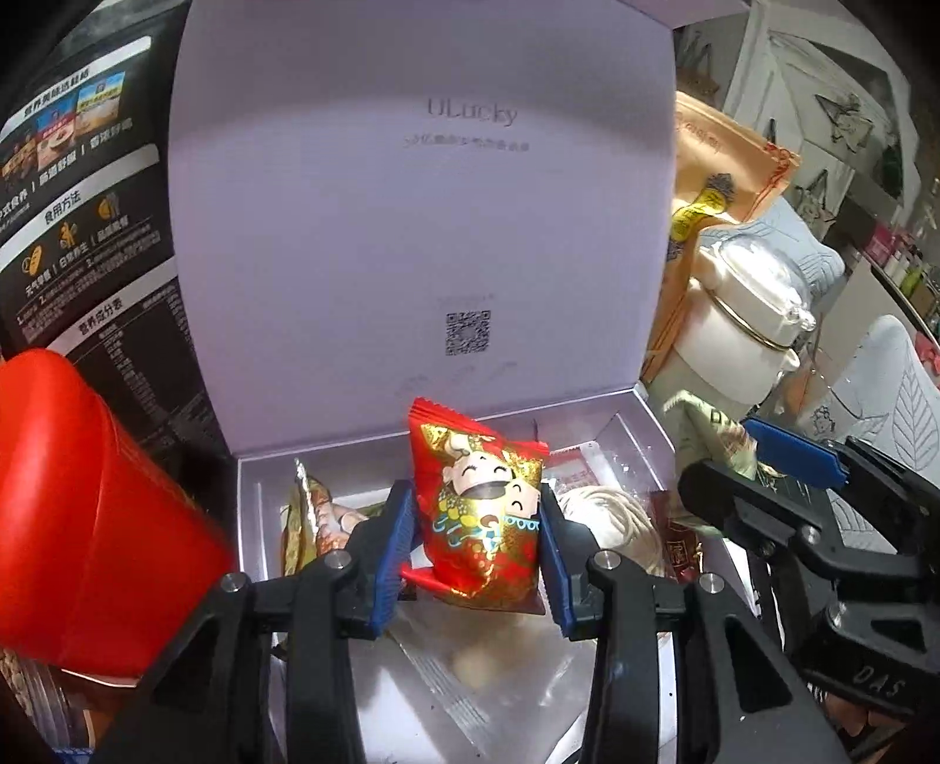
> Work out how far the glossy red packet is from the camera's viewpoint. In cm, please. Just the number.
9.3
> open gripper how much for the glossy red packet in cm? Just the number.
3.6
